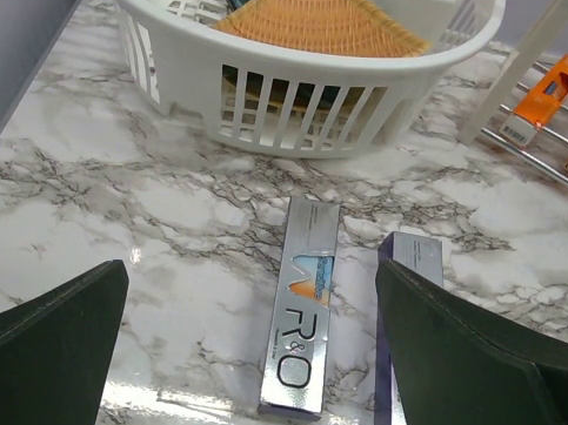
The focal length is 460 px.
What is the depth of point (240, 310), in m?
0.409
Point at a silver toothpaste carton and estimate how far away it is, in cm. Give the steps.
Pixel: (299, 337)
Opposite edges: (289, 416), (319, 202)
Apparent size = √((319 − 289)² + (416 − 202)²) = 216 px
Real size ≈ 18.6 cm
Depth = focal length × real size ÷ apparent size = 460 × 18.6 ÷ 216 = 39.6 cm
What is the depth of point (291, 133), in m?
0.472
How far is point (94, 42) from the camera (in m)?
0.557
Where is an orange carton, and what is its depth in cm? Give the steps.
Pixel: (534, 113)
Opposite edges: (532, 88), (556, 110)
Apparent size = √((556 − 532)² + (110 − 88)²) = 33 px
Real size ≈ 3.6 cm
Depth = focal length × real size ÷ apparent size = 460 × 3.6 ÷ 33 = 50.2 cm
